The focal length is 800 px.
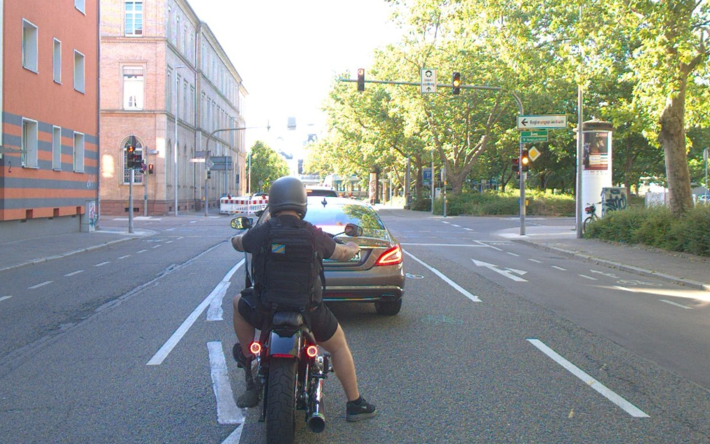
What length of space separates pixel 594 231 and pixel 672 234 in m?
5.59

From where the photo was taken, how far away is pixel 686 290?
45.4ft

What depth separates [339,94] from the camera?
74.5m

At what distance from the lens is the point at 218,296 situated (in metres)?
12.0

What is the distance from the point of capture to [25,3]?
22775mm

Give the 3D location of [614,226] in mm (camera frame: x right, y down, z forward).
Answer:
(7719, 126, 24227)

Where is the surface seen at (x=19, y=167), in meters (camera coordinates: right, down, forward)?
(-9.54, -1.47, 22.52)

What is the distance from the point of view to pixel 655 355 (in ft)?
26.4

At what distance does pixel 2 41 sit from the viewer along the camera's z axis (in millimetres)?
21255

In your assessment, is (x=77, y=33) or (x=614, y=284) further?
(x=77, y=33)

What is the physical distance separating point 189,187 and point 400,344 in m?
50.5

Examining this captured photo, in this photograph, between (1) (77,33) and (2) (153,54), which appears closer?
(1) (77,33)

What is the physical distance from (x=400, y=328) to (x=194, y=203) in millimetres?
50983

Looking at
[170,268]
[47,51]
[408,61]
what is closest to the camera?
[170,268]

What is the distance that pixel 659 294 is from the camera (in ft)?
43.0

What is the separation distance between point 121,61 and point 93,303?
38.8m

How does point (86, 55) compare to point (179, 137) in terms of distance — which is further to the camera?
point (179, 137)

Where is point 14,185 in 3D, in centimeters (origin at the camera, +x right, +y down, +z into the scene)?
(-955, -97, 2223)

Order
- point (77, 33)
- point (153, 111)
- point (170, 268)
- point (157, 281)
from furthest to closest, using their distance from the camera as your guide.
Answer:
point (153, 111)
point (77, 33)
point (170, 268)
point (157, 281)

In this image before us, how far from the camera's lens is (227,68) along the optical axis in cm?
7814

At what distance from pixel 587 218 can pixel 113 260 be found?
644 inches

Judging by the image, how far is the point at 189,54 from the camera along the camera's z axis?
185 ft

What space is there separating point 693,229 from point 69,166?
64.3ft
